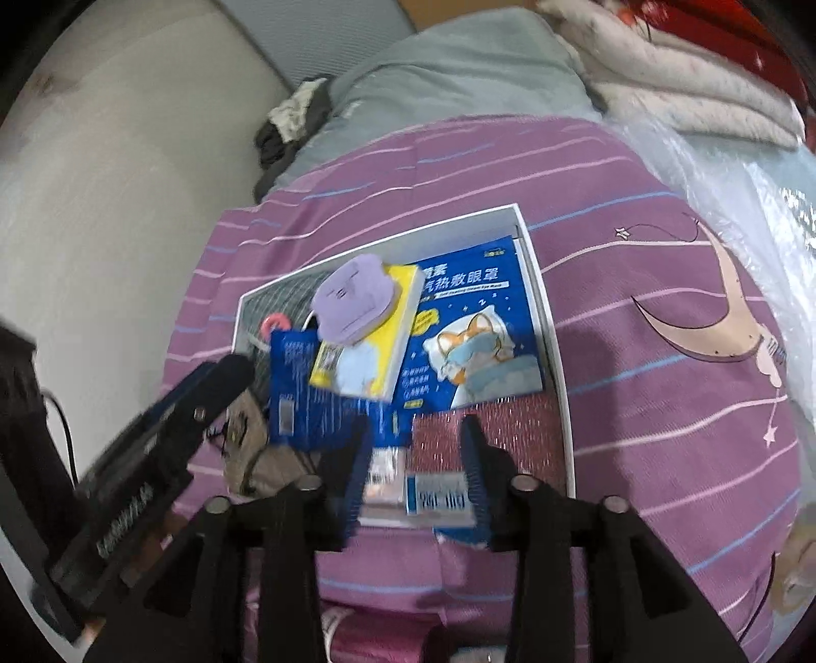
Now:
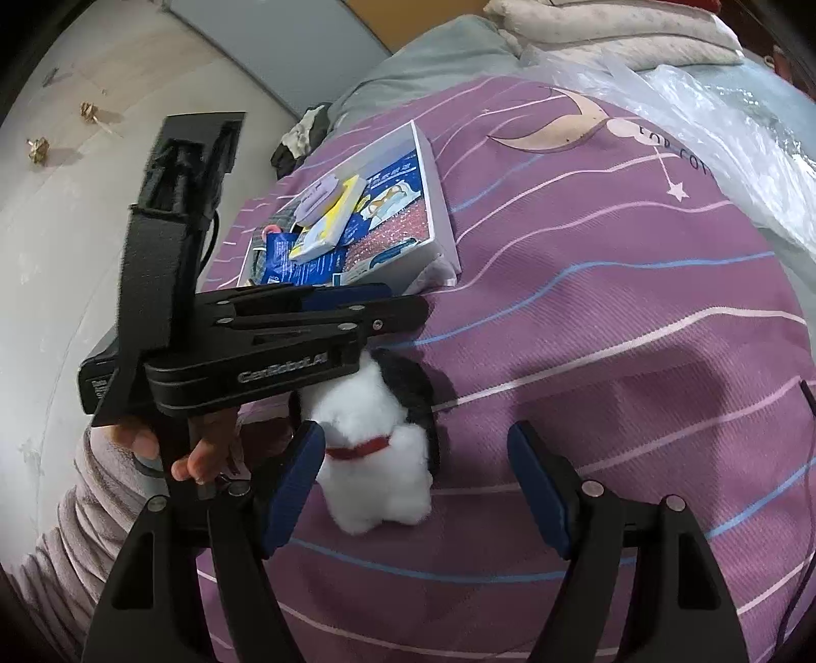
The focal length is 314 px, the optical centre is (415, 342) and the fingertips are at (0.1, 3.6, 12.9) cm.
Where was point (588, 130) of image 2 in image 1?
[741, 353]
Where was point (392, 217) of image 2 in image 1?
[493, 403]
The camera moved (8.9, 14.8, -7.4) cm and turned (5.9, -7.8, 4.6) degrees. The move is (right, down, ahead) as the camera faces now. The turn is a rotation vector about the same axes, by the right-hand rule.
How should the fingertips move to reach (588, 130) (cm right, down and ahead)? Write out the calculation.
Match in image 1: (741, 353)
Lens distortion: too large to triangulate
Depth by eye ≈ 15.9 cm
Right of the camera ≈ 12.3 cm
Down from the camera ≈ -15.0 cm
From the fingertips = (right, down, depth) − fingertips = (12.3, -15.0, 15.9) − (0.1, 3.6, 12.9) = (12.2, -18.6, 3.0) cm
Between the fingers? no
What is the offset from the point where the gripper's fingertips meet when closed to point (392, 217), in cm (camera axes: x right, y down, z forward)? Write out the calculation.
Match in image 1: (493, 403)
Lens distortion: small
Without the rotation = (493, 403) rotated by (-5.9, 7.8, -4.6) degrees = (549, 432)
Parallax in y = 432 − 217 = 215 px
Pixels from centre = 432 − 342 = 90 px
Depth = (focal length × move down − pixels from centre × move ahead) / parallax = (314 × 14.8 − 90 × (-7.4)) / 215 = (4647.2 − (-666)) / 215 = 5313.2 / 215 = 24.7 cm
Right of the camera ≈ -1.9 cm
Down from the camera ≈ -10.5 cm
From the fingertips = (right, down, depth) − fingertips = (-1.9, -10.5, 24.7) − (0.1, 3.6, 12.9) = (-2.0, -14.1, 11.8) cm
Between the fingers? no
